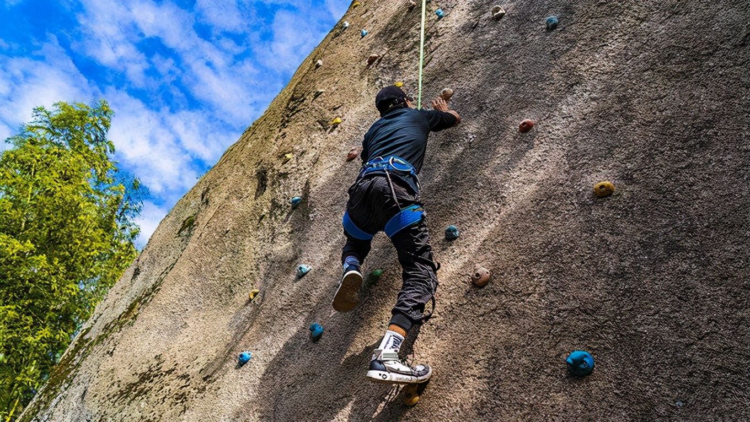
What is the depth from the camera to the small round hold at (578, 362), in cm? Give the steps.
Edges: (566, 363), (594, 363)
Actual span across the view ≈ 13.5 cm
Apparent span = 594 - 566 = 28 px
Focal length ≈ 490 px
Depth = focal length * actual span / apparent span = 490 * 13.5 / 28 = 236.2 cm
